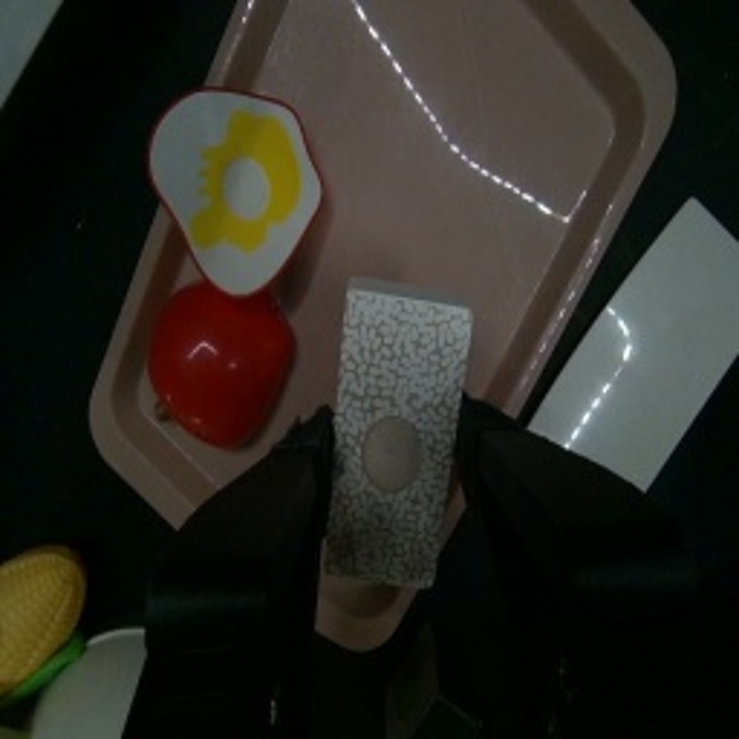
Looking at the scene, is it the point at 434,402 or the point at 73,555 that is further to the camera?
the point at 73,555

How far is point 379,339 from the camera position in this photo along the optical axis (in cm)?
12.5

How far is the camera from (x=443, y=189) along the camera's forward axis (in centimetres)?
20.0

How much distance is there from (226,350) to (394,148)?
0.319 ft

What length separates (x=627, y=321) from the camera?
0.661 ft

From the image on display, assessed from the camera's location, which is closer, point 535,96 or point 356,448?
point 356,448

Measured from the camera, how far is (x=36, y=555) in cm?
21.3

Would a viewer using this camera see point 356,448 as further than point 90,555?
No

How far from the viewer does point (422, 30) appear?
19.3 cm

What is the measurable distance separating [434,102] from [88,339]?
0.183 meters

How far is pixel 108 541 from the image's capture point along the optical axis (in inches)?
9.09

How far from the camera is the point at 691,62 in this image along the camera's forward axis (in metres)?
0.190

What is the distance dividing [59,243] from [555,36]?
0.236m

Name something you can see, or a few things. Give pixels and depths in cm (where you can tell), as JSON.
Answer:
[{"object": "pink tray", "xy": [492, 174], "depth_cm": 19.8}, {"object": "grey speckled packet", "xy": [394, 428], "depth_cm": 12.7}, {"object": "white card", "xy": [642, 336], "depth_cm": 20.2}, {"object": "fried egg", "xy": [241, 174]}, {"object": "red tomato", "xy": [217, 353], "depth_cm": 17.9}]

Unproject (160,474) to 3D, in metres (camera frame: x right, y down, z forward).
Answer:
(-0.093, 0.036, 0.199)

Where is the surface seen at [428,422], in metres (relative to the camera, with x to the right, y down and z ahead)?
(0.016, 0.012, 0.129)

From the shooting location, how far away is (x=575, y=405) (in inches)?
8.14

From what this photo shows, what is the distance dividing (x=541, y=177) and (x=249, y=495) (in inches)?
6.53
